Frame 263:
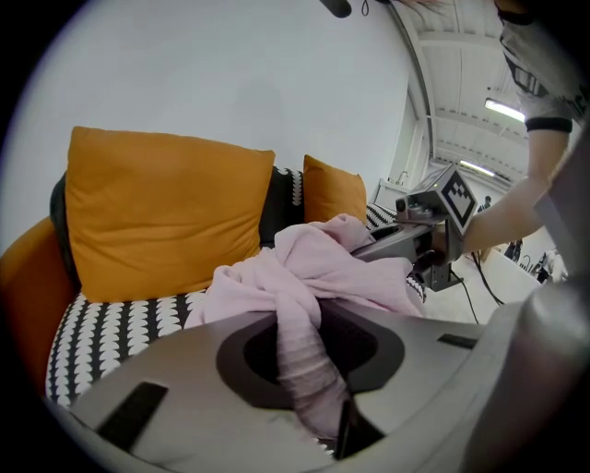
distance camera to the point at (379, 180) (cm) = 109.5
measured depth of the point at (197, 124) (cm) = 30.5
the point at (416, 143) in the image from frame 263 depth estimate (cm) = 160.9
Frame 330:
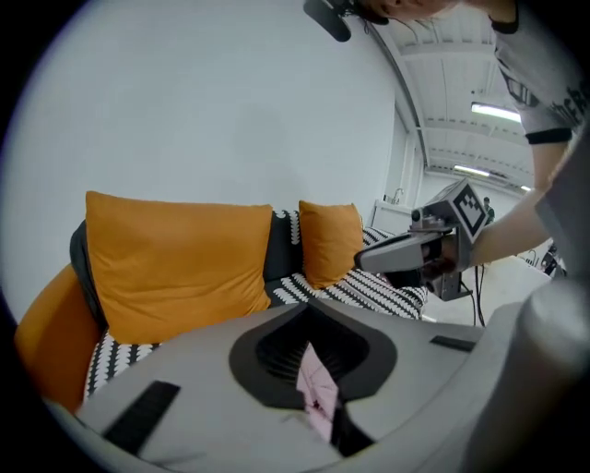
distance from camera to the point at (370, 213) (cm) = 125.3
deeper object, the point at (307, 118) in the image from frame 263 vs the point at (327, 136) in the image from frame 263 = point at (327, 136) in the image from frame 263
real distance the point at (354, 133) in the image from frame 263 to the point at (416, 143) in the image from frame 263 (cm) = 203.4
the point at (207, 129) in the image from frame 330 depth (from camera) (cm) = 36.9
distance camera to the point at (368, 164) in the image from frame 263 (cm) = 89.9
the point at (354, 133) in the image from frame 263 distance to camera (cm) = 69.9
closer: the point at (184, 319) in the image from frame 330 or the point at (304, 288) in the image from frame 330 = point at (184, 319) in the image from frame 330
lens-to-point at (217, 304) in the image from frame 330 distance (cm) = 30.8
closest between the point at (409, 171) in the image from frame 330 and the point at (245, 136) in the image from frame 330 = point at (245, 136) in the image from frame 330
